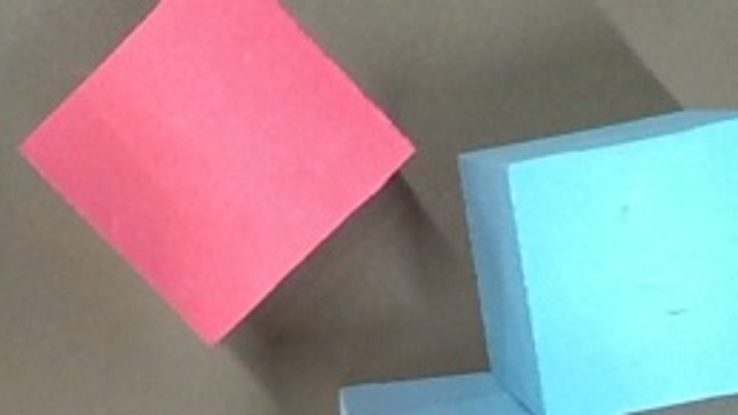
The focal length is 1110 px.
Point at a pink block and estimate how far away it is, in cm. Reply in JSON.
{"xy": [215, 147], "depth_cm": 23.6}
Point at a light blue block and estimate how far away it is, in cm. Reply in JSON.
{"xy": [642, 270], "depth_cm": 23.8}
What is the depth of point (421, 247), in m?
0.298
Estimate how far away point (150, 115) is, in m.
0.235
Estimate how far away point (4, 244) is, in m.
0.301
